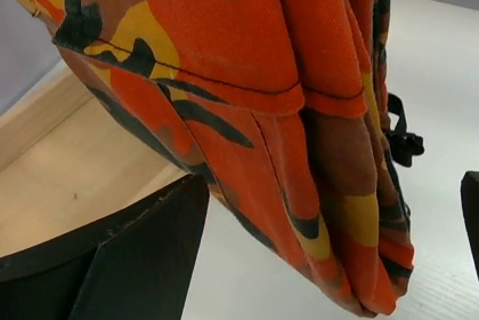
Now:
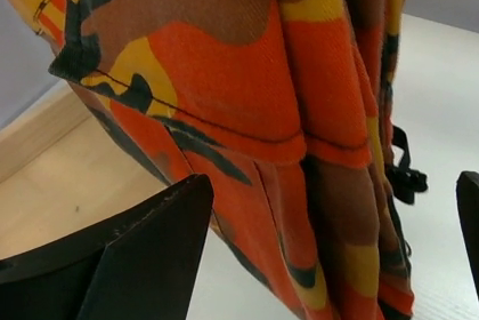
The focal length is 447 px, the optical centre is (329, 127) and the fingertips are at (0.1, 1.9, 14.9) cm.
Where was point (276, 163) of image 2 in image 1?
[277, 113]
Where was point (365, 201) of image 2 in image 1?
[362, 151]
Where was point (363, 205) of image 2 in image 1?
[360, 155]
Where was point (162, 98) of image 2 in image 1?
[164, 61]
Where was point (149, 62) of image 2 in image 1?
[151, 25]
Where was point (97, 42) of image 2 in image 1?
[98, 11]
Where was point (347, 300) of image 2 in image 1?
[349, 250]
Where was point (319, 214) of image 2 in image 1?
[319, 168]
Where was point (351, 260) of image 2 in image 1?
[352, 210]
